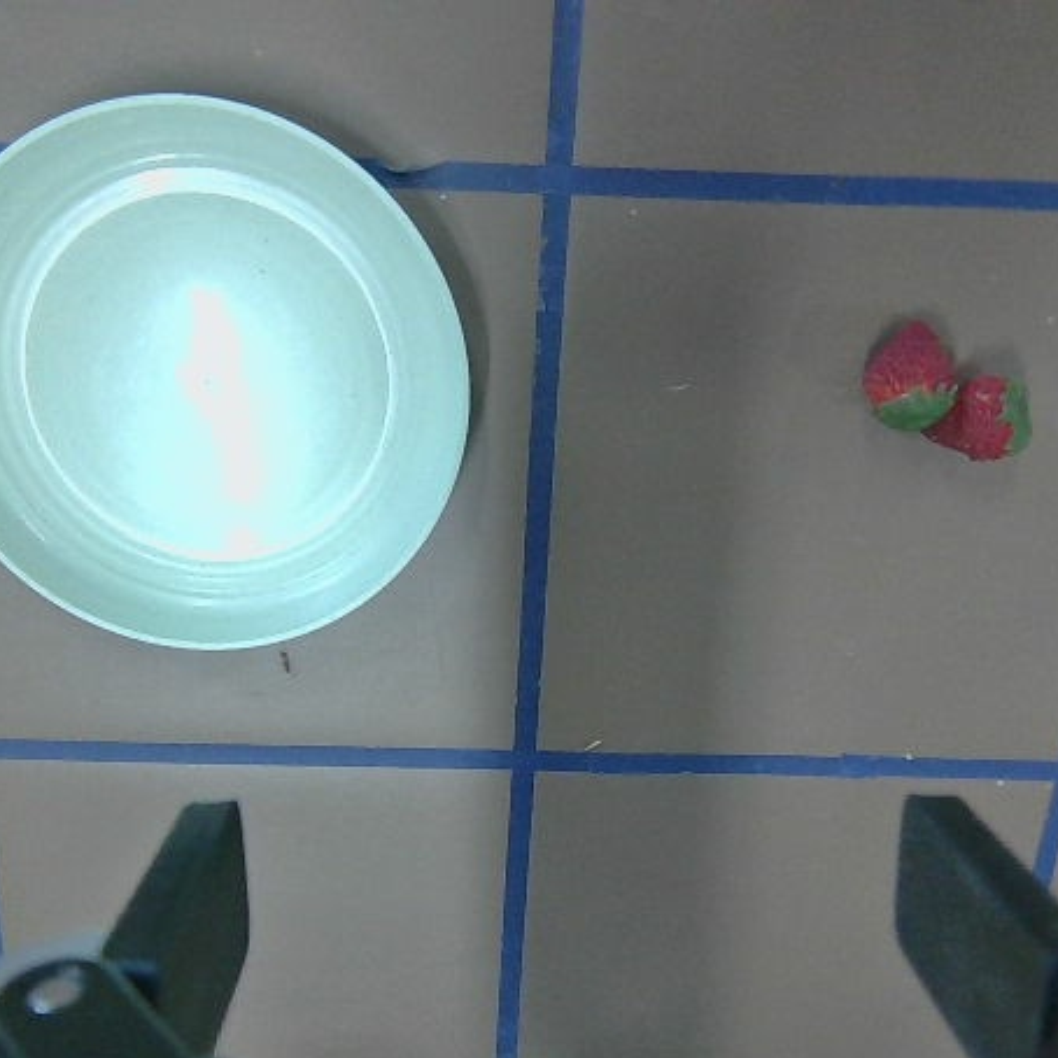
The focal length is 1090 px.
1. For someone behind the camera facing the same way, is the plate seen at (x=189, y=355) on their right-hand side?
No
2. To centre the strawberry seen at (x=910, y=385) in the shot, which way should the camera pan, right or left?
Right
3. Suppose the robot's fingers can barely span the strawberry seen at (x=910, y=385). Would they span the plate seen at (x=189, y=355)?
No
